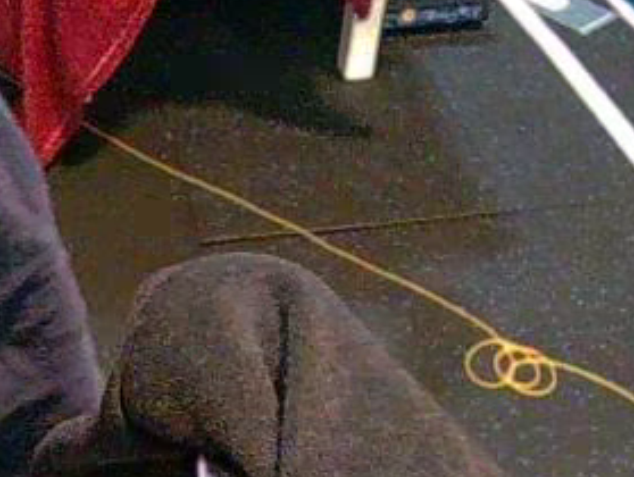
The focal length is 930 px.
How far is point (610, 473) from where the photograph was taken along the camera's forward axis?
986 millimetres

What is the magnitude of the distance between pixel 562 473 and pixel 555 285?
0.888 ft

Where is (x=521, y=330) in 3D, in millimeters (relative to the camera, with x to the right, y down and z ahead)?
(235, 109, 1112)

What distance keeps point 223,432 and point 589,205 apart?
125.4 cm

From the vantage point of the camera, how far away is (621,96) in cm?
147.4

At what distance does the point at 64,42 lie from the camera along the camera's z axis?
106.8 centimetres

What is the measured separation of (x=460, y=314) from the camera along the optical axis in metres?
1.117

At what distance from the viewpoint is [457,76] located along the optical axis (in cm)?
146.7

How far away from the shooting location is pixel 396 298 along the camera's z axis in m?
1.123

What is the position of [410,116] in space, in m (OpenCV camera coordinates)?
(0.130, -0.173, 1.379)

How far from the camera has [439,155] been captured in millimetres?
1326

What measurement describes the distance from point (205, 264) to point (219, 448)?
3.1cm

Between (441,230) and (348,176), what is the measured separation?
0.488 ft

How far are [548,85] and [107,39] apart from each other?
2.362ft

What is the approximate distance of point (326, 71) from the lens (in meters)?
1.436

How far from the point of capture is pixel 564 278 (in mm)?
1181

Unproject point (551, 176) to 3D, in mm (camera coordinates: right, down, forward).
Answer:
(314, -83, 1320)
